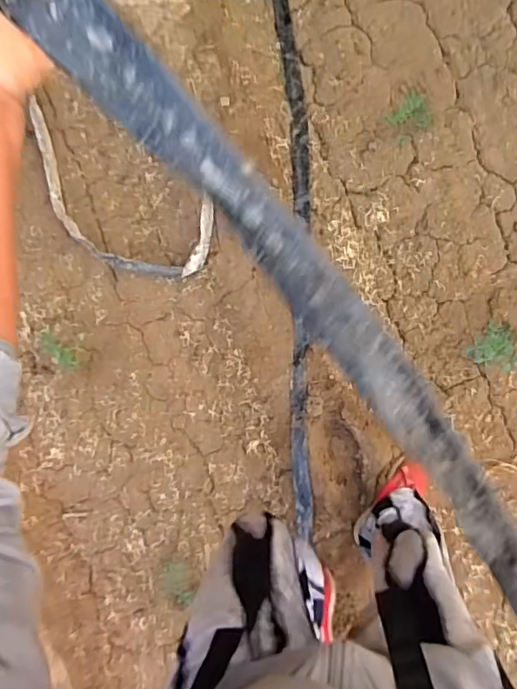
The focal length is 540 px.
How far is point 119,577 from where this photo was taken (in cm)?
162.2

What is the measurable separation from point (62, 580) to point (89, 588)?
77 mm

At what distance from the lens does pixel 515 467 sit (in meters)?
1.26

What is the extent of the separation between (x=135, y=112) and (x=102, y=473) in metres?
1.45

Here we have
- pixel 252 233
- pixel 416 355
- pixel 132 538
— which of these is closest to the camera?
pixel 252 233

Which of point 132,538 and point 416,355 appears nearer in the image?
point 416,355

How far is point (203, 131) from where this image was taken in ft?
1.12

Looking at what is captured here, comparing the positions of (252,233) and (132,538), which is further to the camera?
(132,538)

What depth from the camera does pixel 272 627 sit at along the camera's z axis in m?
0.64

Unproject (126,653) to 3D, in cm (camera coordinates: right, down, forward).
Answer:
(-36.1, 90.6, 160.5)

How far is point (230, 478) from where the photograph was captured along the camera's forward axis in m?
1.53

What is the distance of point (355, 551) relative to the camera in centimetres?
132.1

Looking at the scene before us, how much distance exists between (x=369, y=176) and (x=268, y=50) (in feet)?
1.40

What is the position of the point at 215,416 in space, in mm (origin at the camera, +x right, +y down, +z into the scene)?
(-101, 211, 1545)

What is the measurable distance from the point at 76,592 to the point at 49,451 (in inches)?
16.48

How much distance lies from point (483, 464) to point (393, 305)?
47.2 cm

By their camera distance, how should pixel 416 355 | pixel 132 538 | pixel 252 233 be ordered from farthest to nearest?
1. pixel 132 538
2. pixel 416 355
3. pixel 252 233

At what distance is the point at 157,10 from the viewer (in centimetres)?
151.8

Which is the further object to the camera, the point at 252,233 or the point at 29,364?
the point at 29,364

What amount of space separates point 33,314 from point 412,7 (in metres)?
1.34

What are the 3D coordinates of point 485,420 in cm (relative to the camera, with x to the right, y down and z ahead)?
(58.6, 20.1, 128.6)

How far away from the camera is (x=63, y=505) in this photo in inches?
66.22

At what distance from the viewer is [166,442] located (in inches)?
62.96
